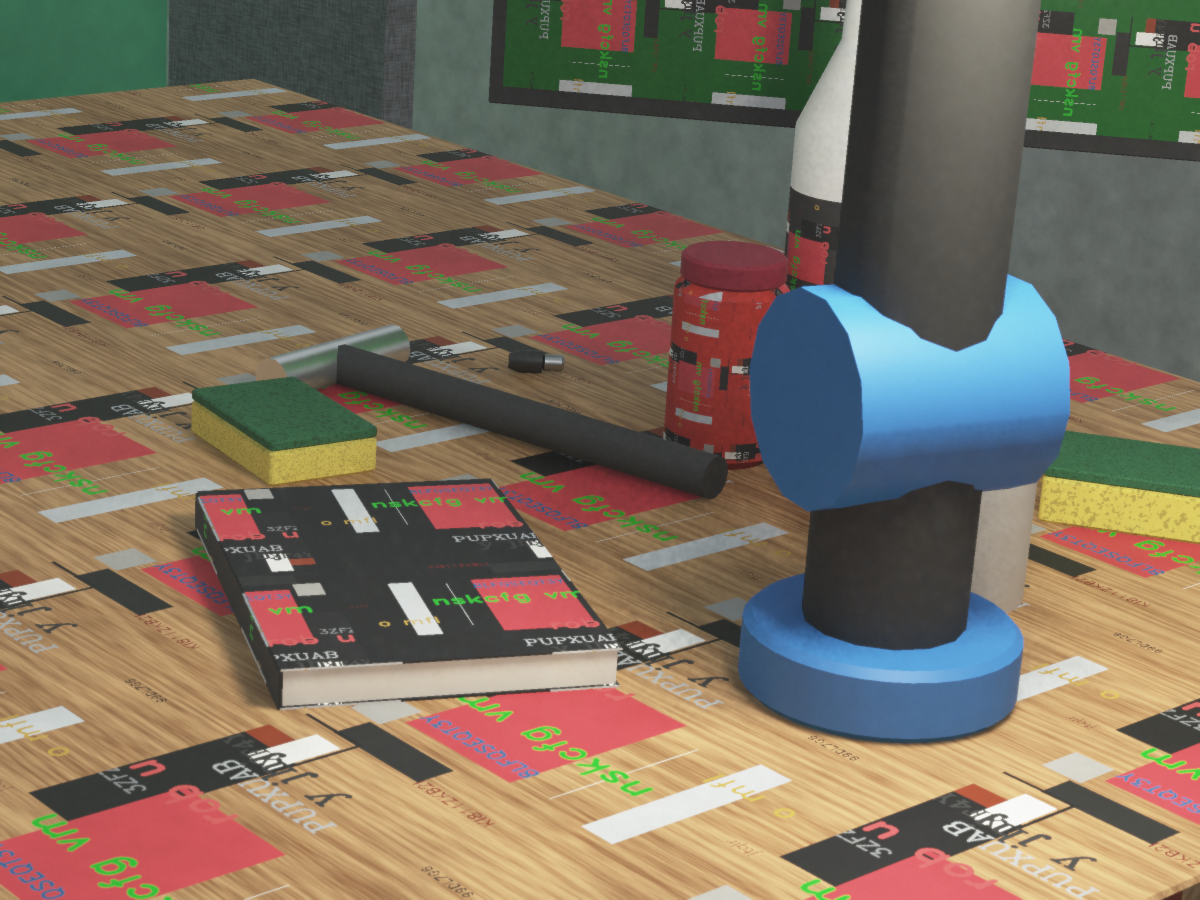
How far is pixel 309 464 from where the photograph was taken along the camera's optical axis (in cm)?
146.0

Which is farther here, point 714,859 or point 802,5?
point 802,5

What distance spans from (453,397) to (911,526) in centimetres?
45.0

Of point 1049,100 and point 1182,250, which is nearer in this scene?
point 1049,100

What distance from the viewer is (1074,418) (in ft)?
5.454

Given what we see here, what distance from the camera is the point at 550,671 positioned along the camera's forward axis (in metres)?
1.216

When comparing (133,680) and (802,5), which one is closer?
(133,680)

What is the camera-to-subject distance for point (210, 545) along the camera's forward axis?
134.1cm

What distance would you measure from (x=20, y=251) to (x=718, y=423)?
2.020ft

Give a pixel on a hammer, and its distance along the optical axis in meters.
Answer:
[495, 409], 1.546 meters

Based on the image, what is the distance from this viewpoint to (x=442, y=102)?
16.477 feet

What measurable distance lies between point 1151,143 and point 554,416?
458mm

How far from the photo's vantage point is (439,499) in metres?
1.393

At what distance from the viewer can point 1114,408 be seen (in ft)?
5.538

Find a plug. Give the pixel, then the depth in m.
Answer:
(534, 361), 1.673 m

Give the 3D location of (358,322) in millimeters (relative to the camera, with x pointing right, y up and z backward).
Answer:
(-160, 85, -1765)

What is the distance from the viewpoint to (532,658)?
121.1 centimetres

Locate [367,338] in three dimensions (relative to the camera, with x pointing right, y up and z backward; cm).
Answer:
(-14.4, 6.9, -164.4)

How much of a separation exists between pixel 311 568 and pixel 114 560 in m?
0.114
